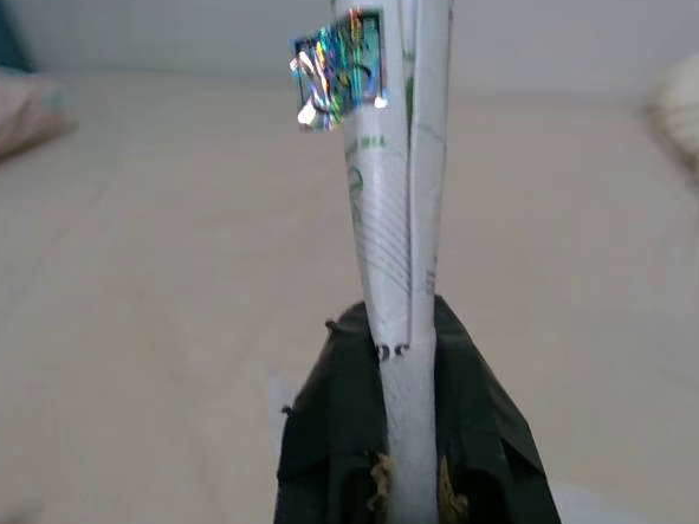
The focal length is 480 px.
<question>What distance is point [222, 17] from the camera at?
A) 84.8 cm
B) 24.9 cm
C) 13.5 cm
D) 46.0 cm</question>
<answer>A</answer>
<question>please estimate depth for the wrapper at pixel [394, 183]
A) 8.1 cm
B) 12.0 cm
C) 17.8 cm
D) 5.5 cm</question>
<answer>A</answer>
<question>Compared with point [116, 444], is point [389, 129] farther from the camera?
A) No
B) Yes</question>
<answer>A</answer>
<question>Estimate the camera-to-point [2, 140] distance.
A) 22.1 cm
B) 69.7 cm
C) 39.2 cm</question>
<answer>B</answer>
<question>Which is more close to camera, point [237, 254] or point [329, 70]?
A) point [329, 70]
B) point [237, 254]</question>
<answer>A</answer>
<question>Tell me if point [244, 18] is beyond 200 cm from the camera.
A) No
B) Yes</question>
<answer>A</answer>
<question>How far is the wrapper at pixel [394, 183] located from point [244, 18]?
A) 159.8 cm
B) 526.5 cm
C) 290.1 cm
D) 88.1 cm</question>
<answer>D</answer>
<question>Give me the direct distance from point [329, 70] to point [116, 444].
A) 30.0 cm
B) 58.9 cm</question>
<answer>A</answer>
